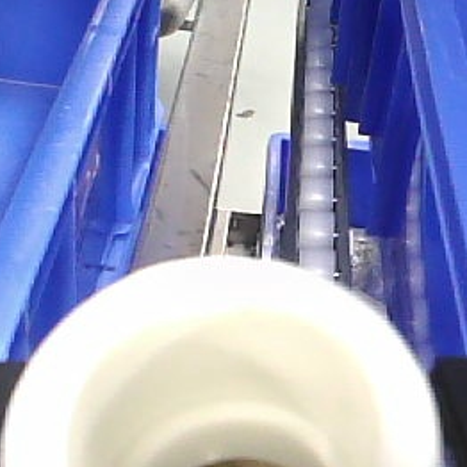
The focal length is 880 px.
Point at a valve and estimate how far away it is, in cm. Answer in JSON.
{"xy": [223, 451], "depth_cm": 10.8}
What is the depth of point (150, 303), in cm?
10.1
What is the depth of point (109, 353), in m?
0.097
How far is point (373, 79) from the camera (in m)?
0.552
